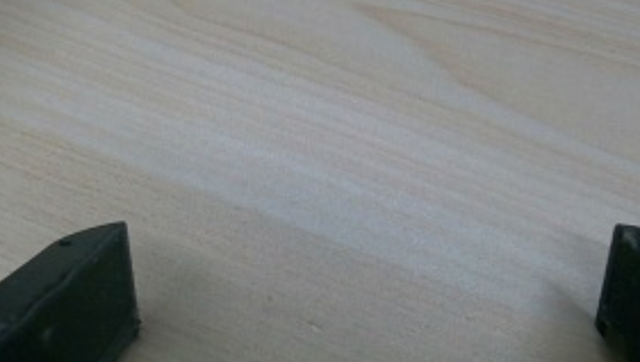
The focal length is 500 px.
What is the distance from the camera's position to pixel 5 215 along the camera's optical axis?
10.8cm

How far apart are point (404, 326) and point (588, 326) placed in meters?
0.036

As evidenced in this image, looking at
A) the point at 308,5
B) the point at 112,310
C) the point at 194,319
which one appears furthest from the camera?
the point at 308,5

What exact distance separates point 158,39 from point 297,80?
4.0 centimetres

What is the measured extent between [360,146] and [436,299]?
3.9 centimetres

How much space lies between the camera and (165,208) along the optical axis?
0.357ft

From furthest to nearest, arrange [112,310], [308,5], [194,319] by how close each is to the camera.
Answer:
[308,5] > [194,319] > [112,310]

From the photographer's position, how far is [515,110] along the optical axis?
0.122 m

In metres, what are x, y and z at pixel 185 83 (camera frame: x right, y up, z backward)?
(-0.034, 0.025, -0.127)

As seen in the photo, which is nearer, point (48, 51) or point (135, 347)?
point (135, 347)

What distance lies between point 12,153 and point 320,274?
0.257 feet

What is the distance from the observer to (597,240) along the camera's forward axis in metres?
0.104

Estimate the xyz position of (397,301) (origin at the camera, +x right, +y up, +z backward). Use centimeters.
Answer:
(1.5, -2.4, -9.7)

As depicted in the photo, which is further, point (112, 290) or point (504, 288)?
point (504, 288)

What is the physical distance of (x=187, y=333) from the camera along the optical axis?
9.4cm

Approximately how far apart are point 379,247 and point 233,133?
0.044 m

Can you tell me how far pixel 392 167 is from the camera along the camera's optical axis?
114 mm

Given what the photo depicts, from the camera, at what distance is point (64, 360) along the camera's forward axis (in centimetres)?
6.3

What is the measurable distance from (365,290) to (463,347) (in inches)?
0.85

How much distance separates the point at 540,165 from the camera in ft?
0.373

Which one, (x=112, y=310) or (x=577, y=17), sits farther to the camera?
(x=577, y=17)

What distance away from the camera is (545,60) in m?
0.130

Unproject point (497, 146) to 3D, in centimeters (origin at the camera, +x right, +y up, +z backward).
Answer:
(4.2, 0.8, -11.6)
